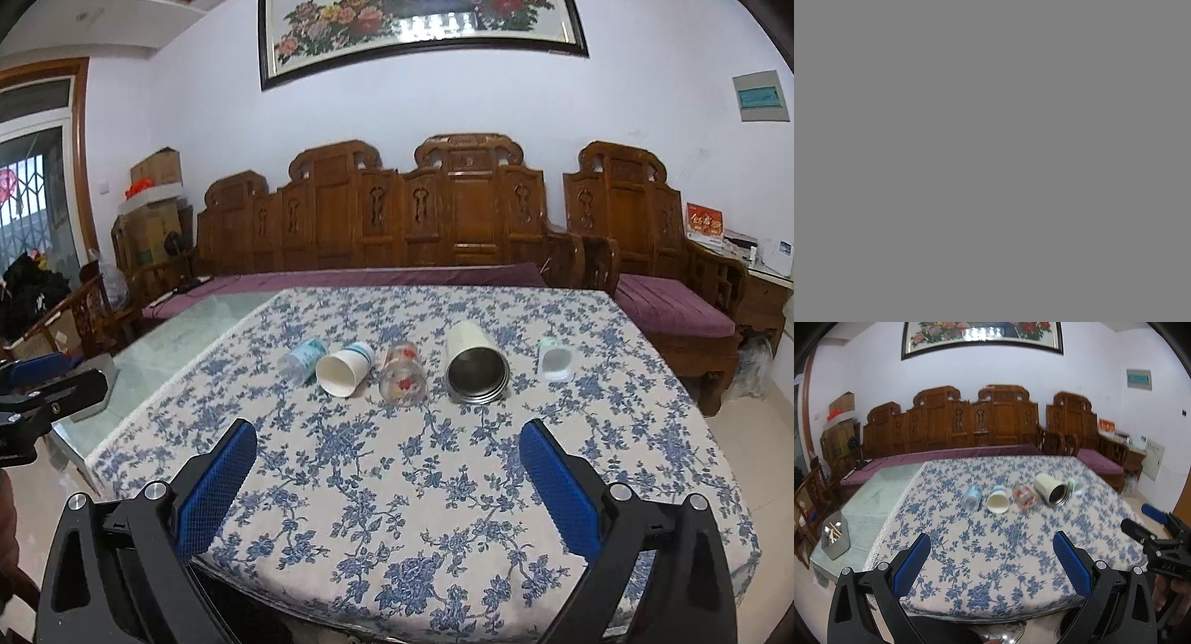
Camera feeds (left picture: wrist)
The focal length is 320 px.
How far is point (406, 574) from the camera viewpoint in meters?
0.225

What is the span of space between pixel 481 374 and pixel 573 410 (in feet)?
0.492

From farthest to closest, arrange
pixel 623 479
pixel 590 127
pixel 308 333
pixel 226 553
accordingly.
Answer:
pixel 590 127, pixel 308 333, pixel 623 479, pixel 226 553

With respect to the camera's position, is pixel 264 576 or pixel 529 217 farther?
pixel 529 217

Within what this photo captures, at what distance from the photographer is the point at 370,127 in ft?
4.758

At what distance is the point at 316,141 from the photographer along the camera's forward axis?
1537 mm

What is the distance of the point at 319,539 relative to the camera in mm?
264

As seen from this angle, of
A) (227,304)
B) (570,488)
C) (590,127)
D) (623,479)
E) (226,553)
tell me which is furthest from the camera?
(590,127)

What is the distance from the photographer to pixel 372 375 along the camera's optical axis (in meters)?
0.535

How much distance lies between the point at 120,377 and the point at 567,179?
6.118ft

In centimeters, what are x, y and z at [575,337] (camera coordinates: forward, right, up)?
(58.8, 36.4, -2.7)

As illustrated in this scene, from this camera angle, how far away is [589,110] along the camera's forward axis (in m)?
1.127

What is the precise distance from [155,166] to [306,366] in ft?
7.145

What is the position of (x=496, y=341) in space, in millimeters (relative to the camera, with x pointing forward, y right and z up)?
(600, 191, -38)

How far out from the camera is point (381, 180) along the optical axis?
1.513 m

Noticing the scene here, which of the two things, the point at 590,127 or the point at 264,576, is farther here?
the point at 590,127

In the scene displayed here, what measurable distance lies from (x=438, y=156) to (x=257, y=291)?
1.099 metres

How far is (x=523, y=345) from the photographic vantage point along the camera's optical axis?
57.8 cm

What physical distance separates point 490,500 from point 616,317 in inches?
23.00

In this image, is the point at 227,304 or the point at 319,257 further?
the point at 319,257

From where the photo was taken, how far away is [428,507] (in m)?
0.294

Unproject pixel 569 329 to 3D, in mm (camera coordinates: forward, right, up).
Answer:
(613, 364, -14)

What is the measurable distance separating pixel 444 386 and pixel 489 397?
0.253 feet
